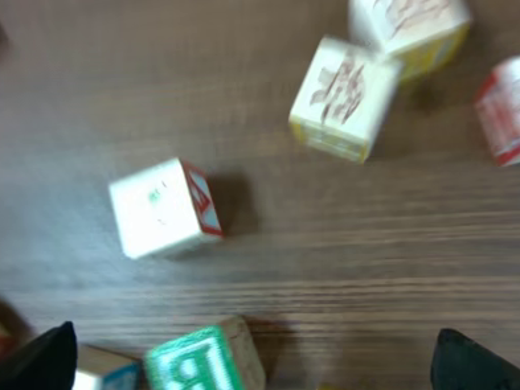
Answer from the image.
<question>Would turning the camera right reduce the error in centring the pale cube near (342, 105)? Answer in JSON.</question>
<answer>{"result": "yes"}</answer>
<question>If the pale cube near (342, 105) is the target, which direction of camera turn would worsen the aim, right or left? Answer in JSON.</question>
<answer>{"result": "left"}</answer>
